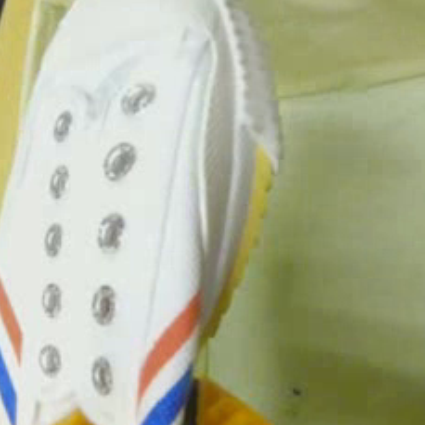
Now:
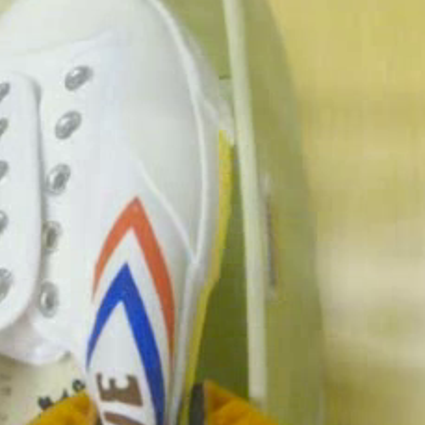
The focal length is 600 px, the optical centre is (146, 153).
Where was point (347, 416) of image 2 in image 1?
out of view
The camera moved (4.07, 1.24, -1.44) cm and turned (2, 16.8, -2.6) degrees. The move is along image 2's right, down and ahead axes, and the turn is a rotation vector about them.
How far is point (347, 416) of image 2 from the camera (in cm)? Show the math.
Same point in image 1: out of view, so can't triangulate
Depth by eye: about 26.7 cm
